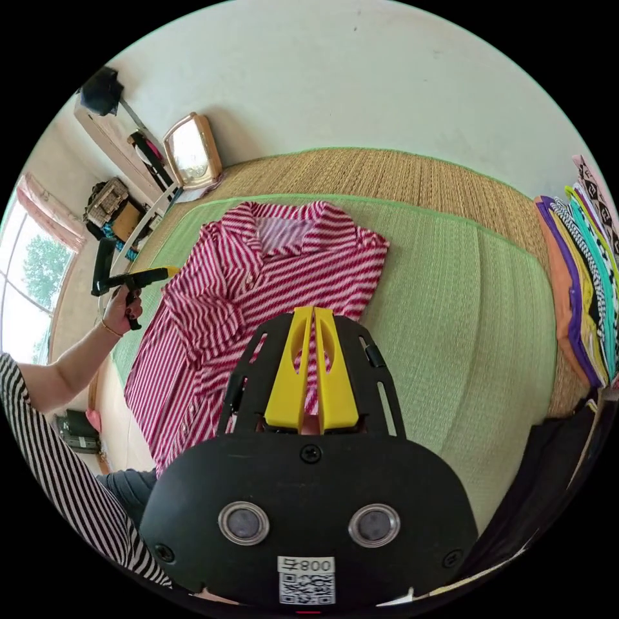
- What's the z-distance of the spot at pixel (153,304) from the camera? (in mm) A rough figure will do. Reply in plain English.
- Roughly 353 millimetres from the viewpoint.
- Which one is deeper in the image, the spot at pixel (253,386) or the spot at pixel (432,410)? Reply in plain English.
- Looks like the spot at pixel (432,410).
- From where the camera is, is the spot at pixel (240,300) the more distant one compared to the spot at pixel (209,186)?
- No
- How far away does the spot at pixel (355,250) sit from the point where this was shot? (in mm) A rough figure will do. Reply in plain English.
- The camera is 227 millimetres from the spot at pixel (355,250).
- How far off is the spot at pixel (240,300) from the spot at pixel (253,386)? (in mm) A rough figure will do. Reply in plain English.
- Roughly 208 millimetres.
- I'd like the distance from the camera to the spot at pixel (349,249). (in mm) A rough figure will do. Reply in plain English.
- About 235 millimetres from the camera.
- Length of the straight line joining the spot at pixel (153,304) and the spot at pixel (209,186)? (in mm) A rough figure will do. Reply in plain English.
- Around 432 millimetres.
